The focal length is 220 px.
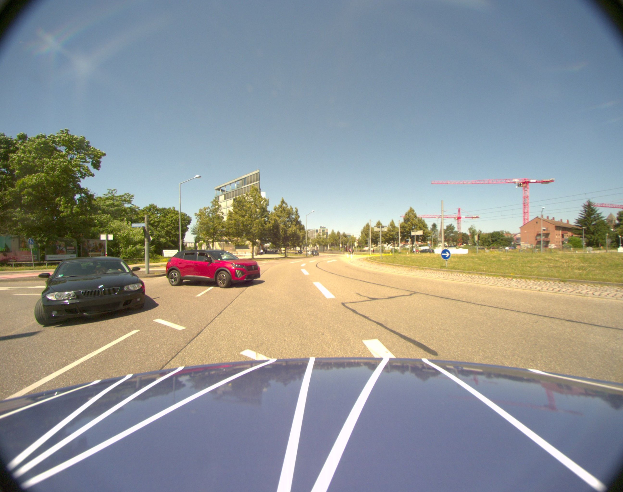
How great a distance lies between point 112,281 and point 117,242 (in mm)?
37781

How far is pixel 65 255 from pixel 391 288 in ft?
124

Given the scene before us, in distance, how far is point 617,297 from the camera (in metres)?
5.88

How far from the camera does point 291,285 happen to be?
9.48 m

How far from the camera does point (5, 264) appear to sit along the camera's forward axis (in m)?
21.2

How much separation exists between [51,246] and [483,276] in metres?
38.9

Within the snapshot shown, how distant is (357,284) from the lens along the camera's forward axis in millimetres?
9246

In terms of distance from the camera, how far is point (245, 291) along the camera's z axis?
8.48 meters

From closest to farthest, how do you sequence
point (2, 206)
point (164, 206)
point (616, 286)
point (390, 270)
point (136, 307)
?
1. point (136, 307)
2. point (616, 286)
3. point (390, 270)
4. point (2, 206)
5. point (164, 206)

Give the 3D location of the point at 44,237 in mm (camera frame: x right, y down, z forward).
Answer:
(-28799, -1131, 23481)

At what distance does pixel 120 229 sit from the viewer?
1367 inches

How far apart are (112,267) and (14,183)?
31.3 m

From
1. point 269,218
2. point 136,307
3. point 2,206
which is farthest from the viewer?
point 269,218

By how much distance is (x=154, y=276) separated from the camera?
13205 millimetres

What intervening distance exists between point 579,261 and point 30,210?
49.0 m

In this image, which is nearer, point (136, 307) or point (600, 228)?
point (136, 307)

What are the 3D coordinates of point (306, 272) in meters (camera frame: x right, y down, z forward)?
(-0.41, 1.54, 14.37)

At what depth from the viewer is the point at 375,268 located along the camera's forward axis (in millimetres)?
14680

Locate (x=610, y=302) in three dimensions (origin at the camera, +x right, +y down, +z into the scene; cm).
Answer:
(756, 137, 555)

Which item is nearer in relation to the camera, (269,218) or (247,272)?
(247,272)

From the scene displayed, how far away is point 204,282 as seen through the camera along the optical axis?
8741 millimetres

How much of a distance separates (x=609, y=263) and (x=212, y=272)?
68.0 feet

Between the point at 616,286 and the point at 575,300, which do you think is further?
the point at 616,286
